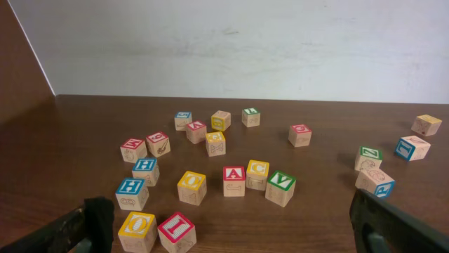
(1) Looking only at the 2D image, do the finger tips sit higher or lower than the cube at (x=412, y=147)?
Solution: Lower.
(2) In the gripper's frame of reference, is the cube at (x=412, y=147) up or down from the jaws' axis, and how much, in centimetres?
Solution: Down 12.4 cm.
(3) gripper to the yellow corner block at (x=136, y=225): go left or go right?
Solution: Left.
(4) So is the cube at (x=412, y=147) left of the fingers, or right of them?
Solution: Right.
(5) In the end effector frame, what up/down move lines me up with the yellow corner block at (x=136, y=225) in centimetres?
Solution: Down 13.5 cm.
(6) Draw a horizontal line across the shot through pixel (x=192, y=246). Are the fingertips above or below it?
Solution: Above.
